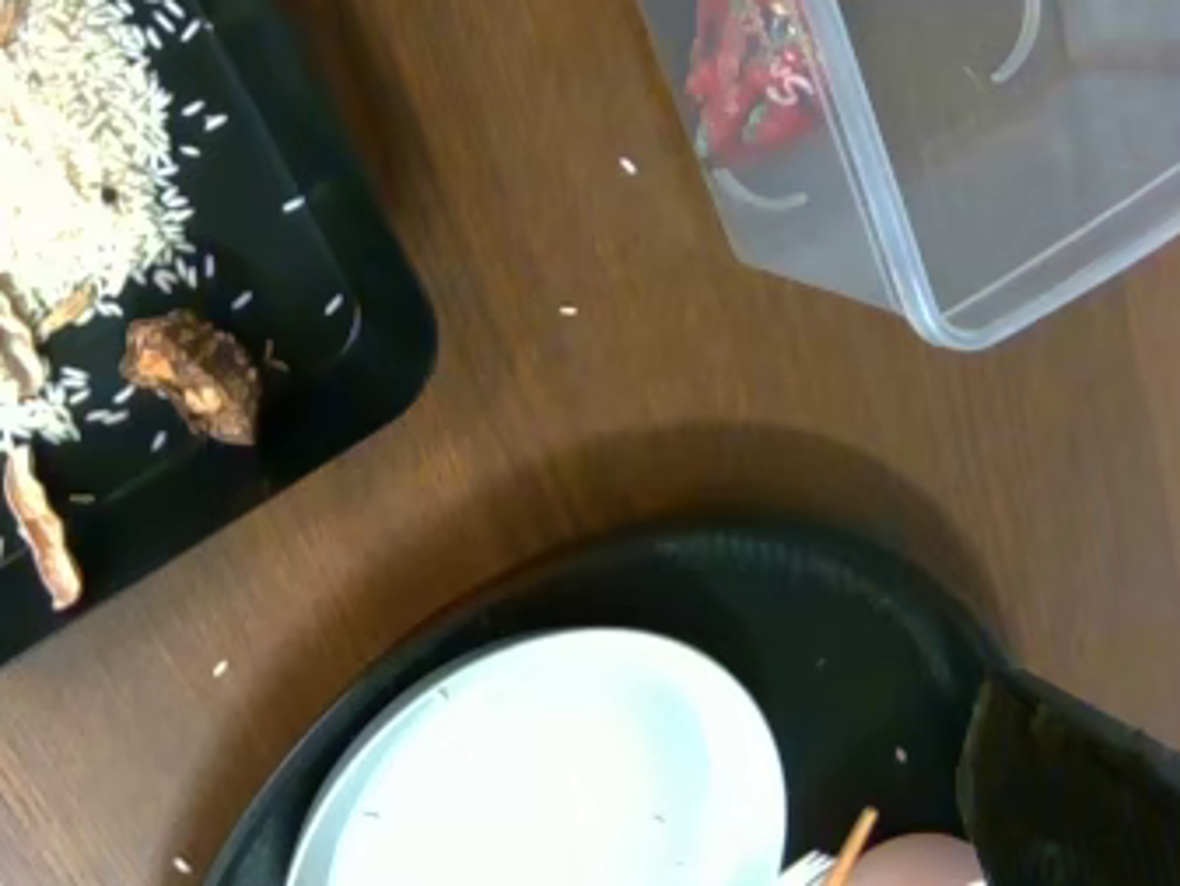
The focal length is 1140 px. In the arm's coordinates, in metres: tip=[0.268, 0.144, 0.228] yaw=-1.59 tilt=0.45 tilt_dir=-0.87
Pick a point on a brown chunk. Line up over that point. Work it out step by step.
Brown chunk: at (190, 365)
Going straight down, the gripper lands at: (125, 322)
Error right in the image ≈ 0.015 m
Error up in the image ≈ -0.011 m
Image right, in the arm's axes = (cos(yaw), sin(yaw)) = (cos(-1.59), sin(-1.59)) = (-0.019, -1.000)
Image up, in the arm's axes = (-sin(yaw), cos(yaw)) = (1.000, -0.019)
Move = error right × image right + error up × image up = 0.015 × (-0.019, -1.000) + (-0.011) × (1.000, -0.019) = (-0.011, -0.015) m
New position = tip + move = (0.268, 0.144) + (-0.011, -0.015) = (0.257, 0.129) m
Length of the move = √((-0.011)² + (-0.015)²) = 0.019 m
Lined up to begin with (within 0.02 m)? 0.019 < 0.02, so yes
